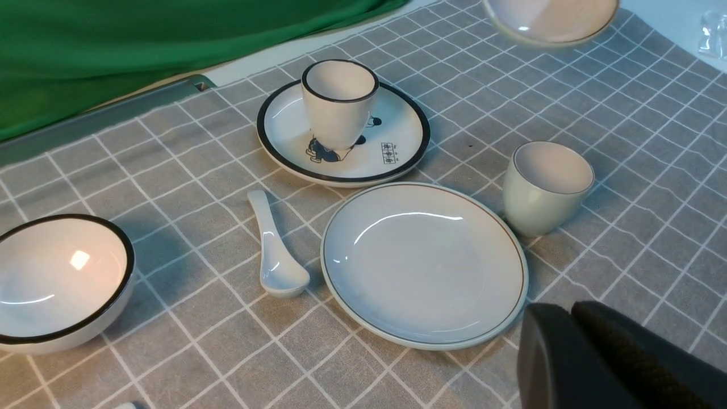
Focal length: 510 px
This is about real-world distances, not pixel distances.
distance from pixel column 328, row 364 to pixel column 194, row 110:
34.3 cm
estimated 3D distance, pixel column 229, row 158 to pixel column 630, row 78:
56.4 cm
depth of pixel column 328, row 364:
39.5 cm
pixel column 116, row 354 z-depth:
38.4 cm
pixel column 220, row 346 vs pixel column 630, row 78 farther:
pixel column 630, row 78
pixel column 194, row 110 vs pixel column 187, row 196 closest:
pixel column 187, row 196
